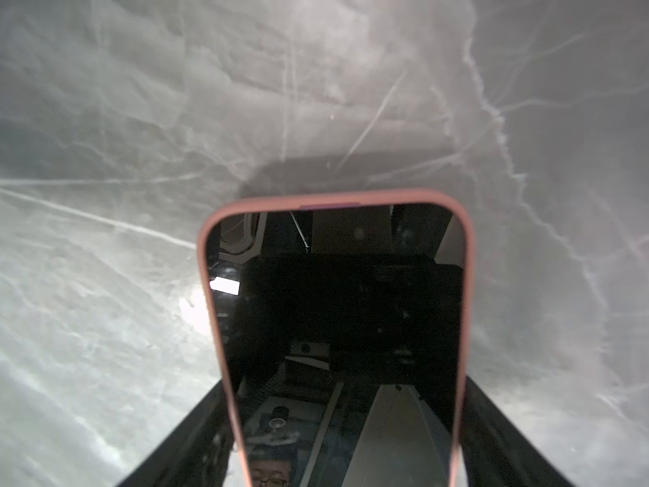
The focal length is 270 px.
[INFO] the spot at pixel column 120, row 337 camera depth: 11 centimeters
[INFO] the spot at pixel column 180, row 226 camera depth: 9 centimeters
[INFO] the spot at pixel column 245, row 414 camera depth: 9 centimeters
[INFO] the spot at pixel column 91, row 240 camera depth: 10 centimeters
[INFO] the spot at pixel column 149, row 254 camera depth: 10 centimeters
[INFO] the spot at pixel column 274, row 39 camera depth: 8 centimeters
